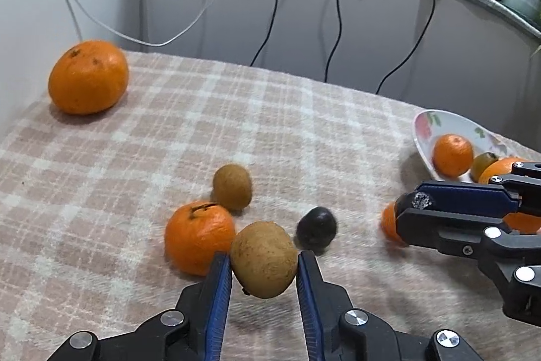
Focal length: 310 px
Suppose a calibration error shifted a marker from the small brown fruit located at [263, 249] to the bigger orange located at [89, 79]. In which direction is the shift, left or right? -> left
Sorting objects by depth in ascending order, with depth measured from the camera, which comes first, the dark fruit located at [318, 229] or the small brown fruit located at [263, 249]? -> the small brown fruit
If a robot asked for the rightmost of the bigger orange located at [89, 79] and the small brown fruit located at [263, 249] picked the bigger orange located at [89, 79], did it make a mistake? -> yes
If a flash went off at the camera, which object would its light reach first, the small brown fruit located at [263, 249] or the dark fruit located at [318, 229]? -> the small brown fruit
